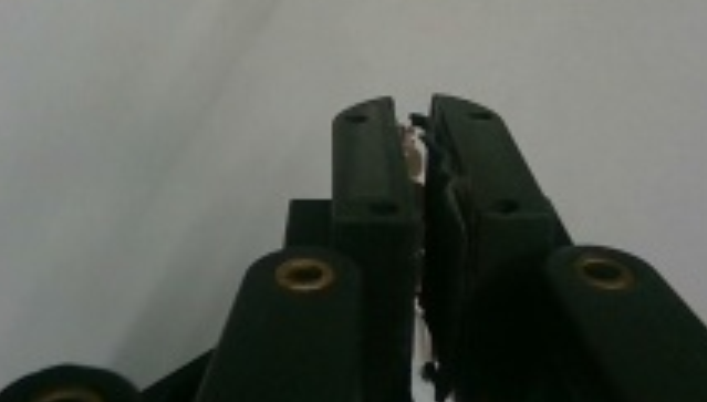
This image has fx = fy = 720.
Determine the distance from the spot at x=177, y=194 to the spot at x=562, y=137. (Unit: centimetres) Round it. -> 10 cm
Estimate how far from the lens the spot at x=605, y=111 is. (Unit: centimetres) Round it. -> 20 cm
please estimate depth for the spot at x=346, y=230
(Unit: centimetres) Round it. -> 8 cm
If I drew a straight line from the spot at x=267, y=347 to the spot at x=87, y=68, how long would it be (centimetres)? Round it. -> 15 cm
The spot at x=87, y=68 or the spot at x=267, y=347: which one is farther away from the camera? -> The spot at x=87, y=68
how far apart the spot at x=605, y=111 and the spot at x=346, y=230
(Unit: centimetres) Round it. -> 14 cm
